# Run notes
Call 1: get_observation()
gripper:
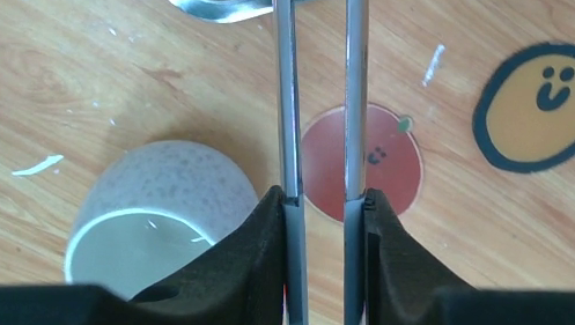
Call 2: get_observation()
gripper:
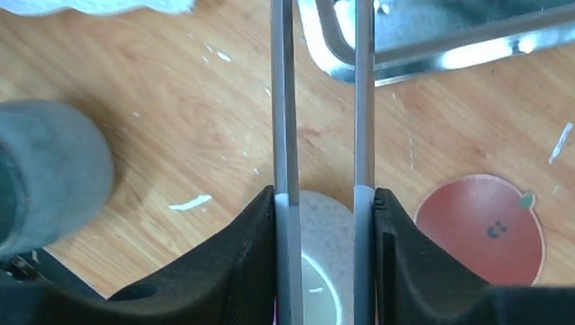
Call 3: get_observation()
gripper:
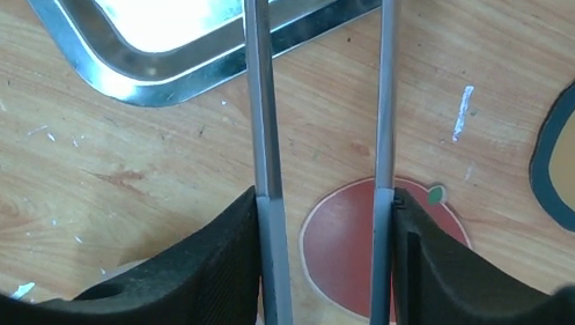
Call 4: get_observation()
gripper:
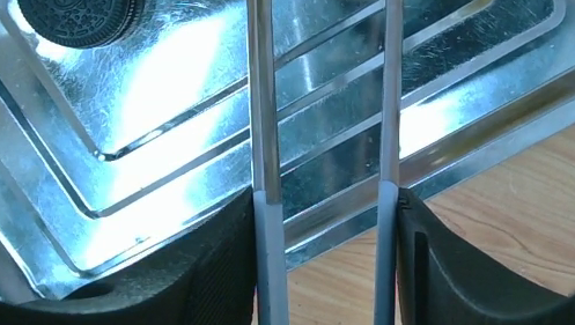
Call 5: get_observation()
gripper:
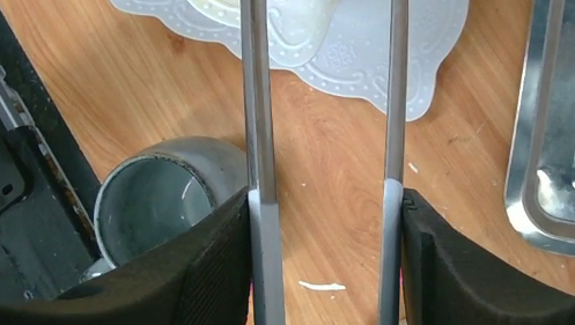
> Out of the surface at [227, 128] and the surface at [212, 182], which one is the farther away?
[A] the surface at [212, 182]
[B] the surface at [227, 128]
[B]
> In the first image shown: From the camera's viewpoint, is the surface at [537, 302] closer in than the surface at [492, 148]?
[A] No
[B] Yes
[B]
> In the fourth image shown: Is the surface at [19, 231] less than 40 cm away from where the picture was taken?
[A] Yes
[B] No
[A]
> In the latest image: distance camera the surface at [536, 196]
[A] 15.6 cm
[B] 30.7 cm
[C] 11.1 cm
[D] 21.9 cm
[B]
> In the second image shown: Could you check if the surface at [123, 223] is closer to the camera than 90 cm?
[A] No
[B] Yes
[B]
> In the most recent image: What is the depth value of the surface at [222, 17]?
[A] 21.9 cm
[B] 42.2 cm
[A]
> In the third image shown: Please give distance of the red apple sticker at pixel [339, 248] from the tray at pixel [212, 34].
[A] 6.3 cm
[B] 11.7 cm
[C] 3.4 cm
[B]
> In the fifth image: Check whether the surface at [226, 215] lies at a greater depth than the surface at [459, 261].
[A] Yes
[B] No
[A]
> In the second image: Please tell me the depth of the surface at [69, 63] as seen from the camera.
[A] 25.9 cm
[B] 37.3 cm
[B]
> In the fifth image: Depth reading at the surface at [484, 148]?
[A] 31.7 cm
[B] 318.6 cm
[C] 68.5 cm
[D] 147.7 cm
[A]
